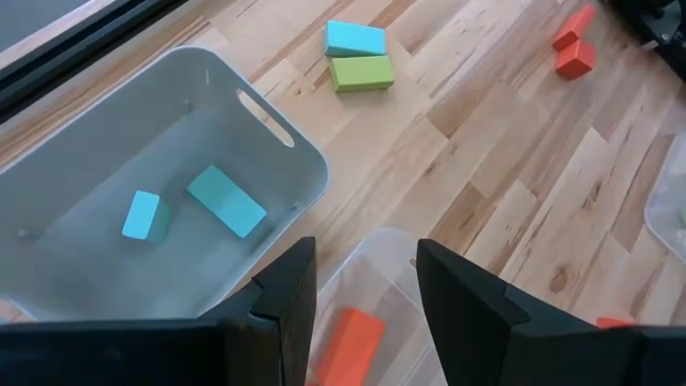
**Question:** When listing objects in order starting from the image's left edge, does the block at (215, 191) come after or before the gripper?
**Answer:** before

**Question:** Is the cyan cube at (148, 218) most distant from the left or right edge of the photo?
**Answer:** right

